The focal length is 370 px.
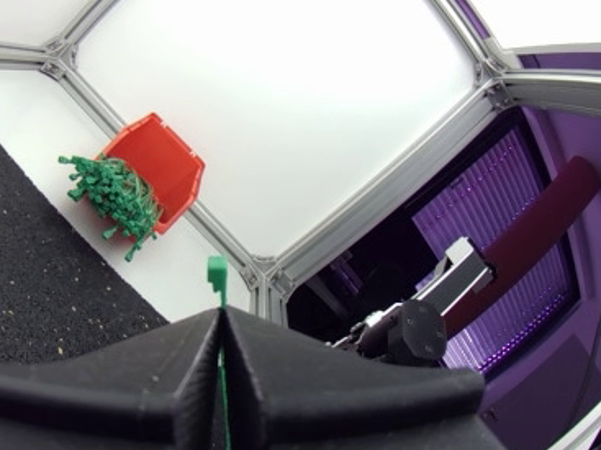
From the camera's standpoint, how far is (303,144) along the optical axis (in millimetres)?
788

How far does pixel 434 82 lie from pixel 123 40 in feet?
2.29

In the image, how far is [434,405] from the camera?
42 millimetres

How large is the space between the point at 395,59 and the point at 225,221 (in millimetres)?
532

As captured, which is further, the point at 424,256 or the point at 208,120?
the point at 424,256

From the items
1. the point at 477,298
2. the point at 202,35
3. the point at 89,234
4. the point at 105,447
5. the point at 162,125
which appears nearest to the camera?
the point at 105,447

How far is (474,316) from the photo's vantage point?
7.318 ft

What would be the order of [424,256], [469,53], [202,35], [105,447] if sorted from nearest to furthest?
[105,447] < [202,35] < [469,53] < [424,256]

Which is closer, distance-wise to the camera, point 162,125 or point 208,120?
point 162,125

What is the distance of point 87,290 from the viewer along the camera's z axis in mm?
351

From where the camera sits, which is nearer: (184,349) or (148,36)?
(184,349)

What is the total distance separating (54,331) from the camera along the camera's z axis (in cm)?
27.6

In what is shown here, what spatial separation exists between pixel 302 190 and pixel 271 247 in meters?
0.15

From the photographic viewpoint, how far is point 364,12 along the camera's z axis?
2.306ft

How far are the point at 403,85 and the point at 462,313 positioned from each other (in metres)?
1.85

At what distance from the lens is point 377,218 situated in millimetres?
832

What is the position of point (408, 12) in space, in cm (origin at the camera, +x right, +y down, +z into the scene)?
(26.5, -46.3, 71.1)

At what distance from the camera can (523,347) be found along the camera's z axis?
10.661ft

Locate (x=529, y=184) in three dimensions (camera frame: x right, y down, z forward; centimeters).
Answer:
(195.3, -31.4, 268.3)

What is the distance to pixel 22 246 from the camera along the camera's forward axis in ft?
0.98

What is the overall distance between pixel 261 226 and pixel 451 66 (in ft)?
1.93

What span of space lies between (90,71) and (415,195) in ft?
7.59

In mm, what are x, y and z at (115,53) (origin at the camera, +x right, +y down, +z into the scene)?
(-384, -377, 666)
